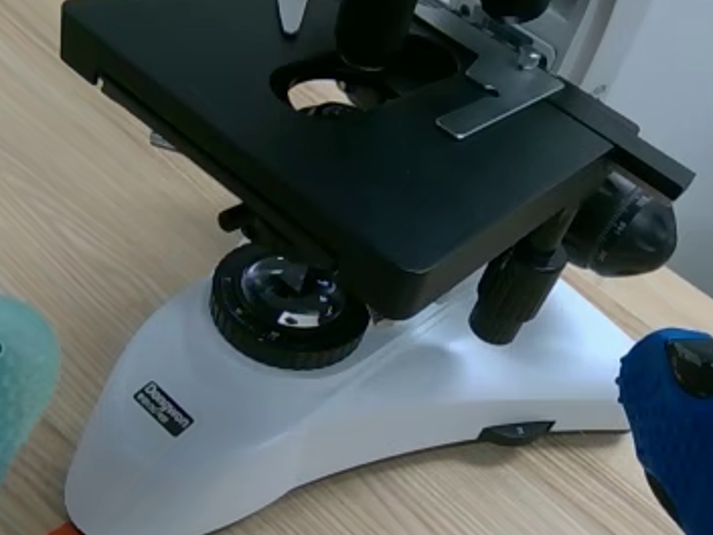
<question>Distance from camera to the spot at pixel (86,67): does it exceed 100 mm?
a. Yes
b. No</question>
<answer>a</answer>
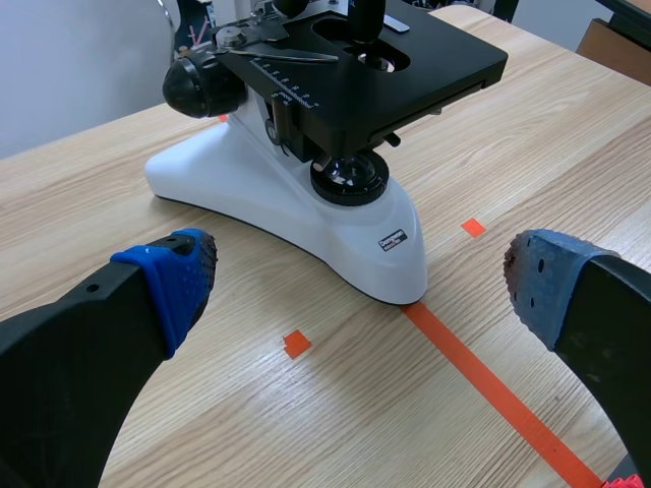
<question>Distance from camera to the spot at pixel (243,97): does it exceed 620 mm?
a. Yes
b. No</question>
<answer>b</answer>
